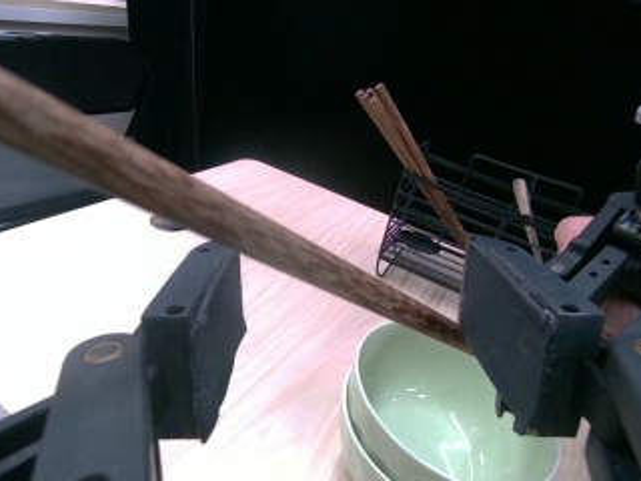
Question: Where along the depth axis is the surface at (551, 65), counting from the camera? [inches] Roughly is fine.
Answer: approximately 33 in

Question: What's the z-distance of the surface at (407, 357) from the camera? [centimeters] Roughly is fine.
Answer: approximately 30 cm

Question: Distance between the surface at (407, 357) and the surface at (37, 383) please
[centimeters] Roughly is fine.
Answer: approximately 26 cm

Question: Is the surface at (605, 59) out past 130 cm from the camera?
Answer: no

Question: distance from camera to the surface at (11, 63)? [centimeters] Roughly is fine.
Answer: approximately 72 cm

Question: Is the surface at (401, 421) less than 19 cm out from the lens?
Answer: no

